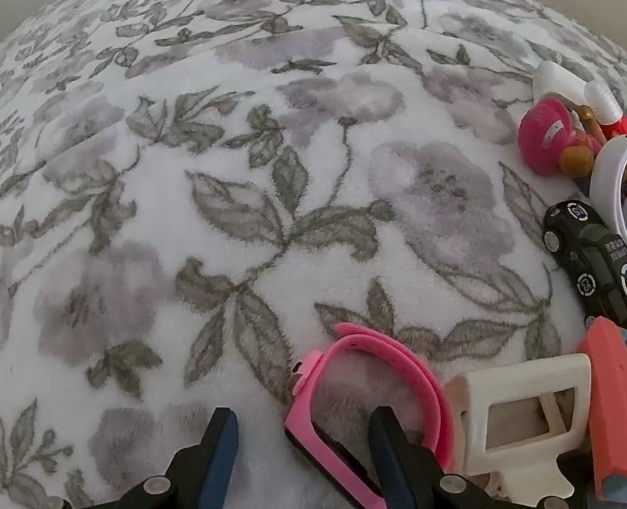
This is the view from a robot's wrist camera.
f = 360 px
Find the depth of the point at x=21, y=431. 11.2 centimeters
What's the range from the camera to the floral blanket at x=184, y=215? 15.7 centimeters
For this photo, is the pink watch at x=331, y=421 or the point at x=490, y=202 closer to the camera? the pink watch at x=331, y=421
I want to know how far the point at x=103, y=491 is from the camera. 10.2 centimeters
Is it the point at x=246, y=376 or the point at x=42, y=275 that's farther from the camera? the point at x=42, y=275
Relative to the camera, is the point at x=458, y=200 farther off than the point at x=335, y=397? yes
